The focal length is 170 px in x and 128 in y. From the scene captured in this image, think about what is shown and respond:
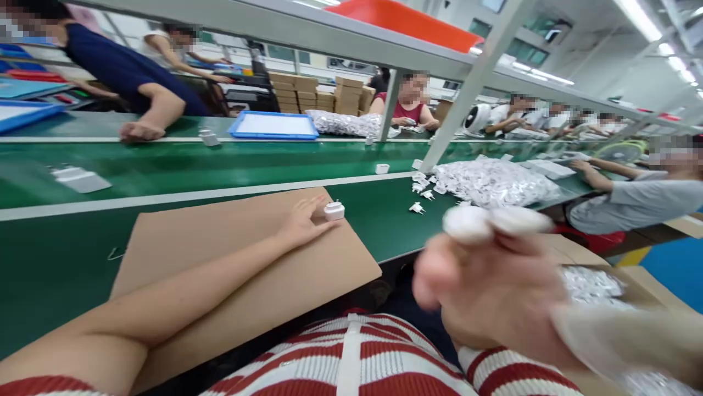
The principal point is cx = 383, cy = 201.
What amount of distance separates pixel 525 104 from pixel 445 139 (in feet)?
4.523

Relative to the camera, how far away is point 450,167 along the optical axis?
0.667 m

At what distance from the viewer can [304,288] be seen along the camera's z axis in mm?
298

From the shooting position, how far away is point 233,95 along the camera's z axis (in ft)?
6.508

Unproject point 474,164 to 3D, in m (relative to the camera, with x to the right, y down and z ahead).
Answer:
(0.365, -0.196, 0.688)

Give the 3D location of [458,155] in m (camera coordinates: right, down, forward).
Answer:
(0.730, -0.590, 1.674)

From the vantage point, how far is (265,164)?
2.060ft

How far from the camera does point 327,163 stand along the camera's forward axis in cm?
72.5

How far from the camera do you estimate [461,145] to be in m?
1.531

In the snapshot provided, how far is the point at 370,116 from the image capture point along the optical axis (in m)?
1.005

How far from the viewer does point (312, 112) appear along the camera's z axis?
101.6 centimetres

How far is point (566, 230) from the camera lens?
4.167 feet

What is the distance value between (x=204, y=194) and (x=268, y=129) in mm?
572

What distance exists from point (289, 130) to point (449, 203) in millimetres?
862

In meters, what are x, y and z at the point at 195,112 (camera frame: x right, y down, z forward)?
(-2.118, -1.321, 1.925)
